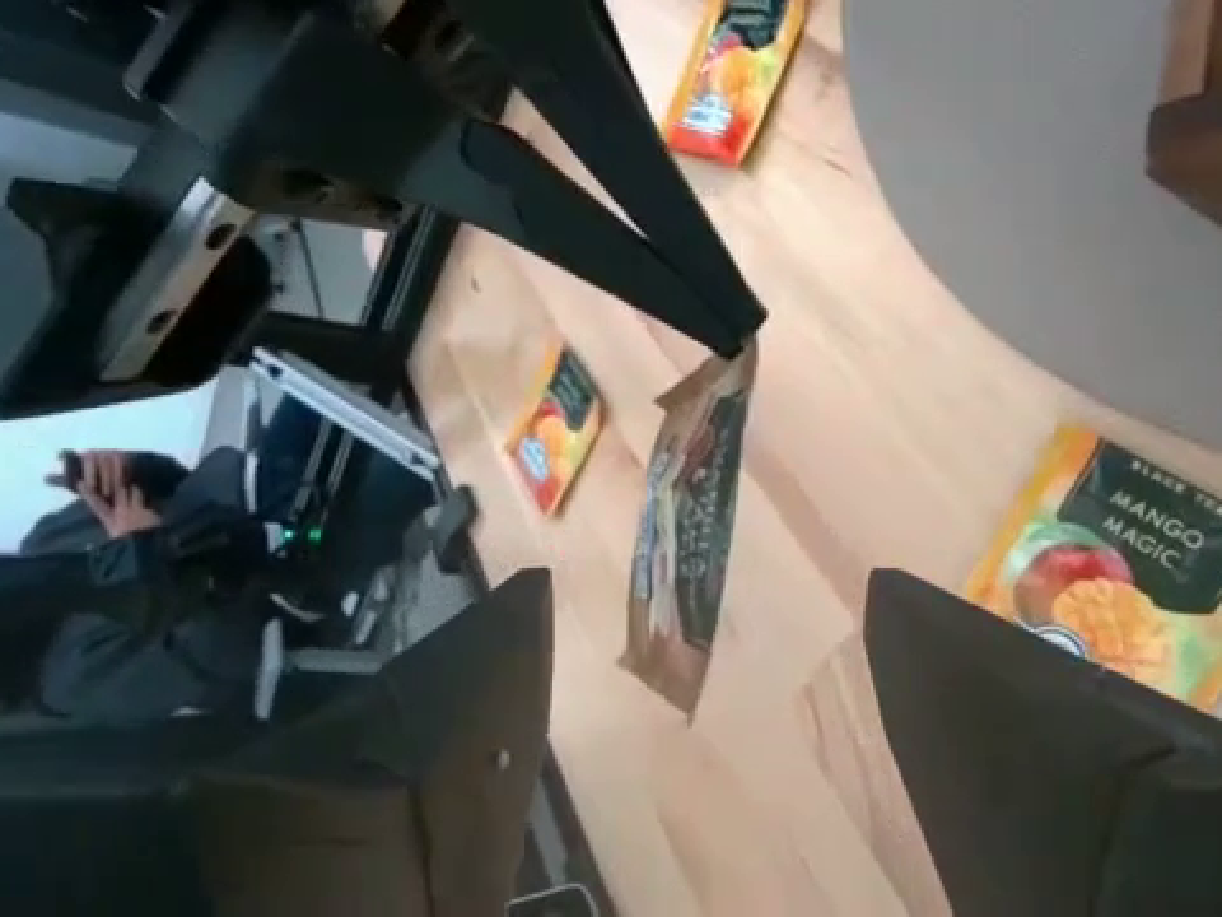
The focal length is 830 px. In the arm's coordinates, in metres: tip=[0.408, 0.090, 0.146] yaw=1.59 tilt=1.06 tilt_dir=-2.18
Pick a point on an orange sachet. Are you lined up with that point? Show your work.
Orange sachet: pixel (1144, 574)
Spot straight below the gripper: (1208, 608)
Offset right in the image ≈ -0.013 m
Offset up in the image ≈ 0.008 m
Image right, in the arm's axes = (cos(yaw), sin(yaw)) = (cos(1.59), sin(1.59)) = (-0.019, 1.000)
Image up, in the arm's axes = (-sin(yaw), cos(yaw)) = (-1.000, -0.019)
Move = offset right × image right + offset up × image up = -0.013 × (-0.019, 1.000) + 0.008 × (-1.000, -0.019) = (-0.008, -0.013) m
Target = tip + move = (0.408, 0.090) + (-0.008, -0.013) = (0.400, 0.077) m
Distance to move = √((-0.008)² + (-0.013)²) = 0.015 m
Lined up (within 0.02 m)? 0.015 < 0.02, so yes
